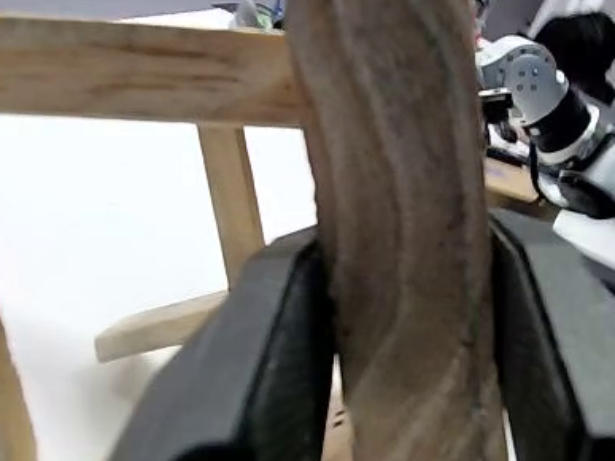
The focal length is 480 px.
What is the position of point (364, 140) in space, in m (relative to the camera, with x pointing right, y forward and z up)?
(0.009, 0.074, 0.014)

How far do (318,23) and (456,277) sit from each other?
0.045 meters

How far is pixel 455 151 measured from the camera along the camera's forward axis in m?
0.071

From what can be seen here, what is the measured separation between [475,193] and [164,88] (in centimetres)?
8.4

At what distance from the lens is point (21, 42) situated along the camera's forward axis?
0.392 feet

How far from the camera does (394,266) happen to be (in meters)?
0.076

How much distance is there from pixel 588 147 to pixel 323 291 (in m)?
0.438

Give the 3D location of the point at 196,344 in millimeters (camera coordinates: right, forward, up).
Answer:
(-14, 64, -14)

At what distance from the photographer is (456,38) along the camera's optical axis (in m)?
0.069

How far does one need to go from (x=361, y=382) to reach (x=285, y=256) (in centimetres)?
2.6

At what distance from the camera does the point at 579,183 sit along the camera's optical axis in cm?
43.0

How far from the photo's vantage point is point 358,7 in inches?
2.79

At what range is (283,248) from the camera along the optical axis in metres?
0.079

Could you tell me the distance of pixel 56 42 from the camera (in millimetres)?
120

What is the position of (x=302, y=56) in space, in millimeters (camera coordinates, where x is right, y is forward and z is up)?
(-1, 74, 27)

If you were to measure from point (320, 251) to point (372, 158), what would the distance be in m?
0.018

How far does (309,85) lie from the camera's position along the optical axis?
0.244ft
